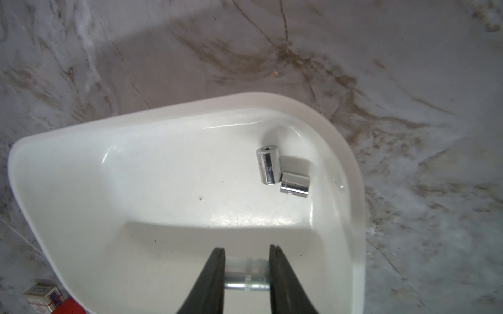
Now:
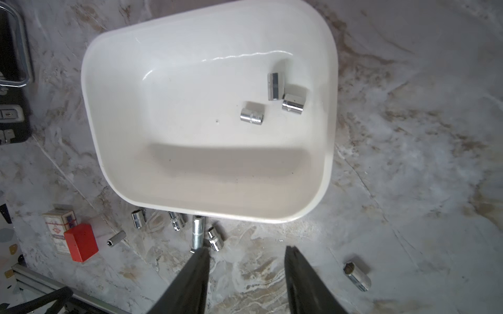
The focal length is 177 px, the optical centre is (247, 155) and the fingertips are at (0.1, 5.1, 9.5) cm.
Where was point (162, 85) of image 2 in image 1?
[129, 160]
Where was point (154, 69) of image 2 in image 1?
[114, 146]
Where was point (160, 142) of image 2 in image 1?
[139, 220]
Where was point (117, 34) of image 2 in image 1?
[43, 139]
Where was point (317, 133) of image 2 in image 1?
[331, 220]
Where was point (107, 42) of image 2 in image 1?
[33, 147]
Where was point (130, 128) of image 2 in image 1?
[96, 217]
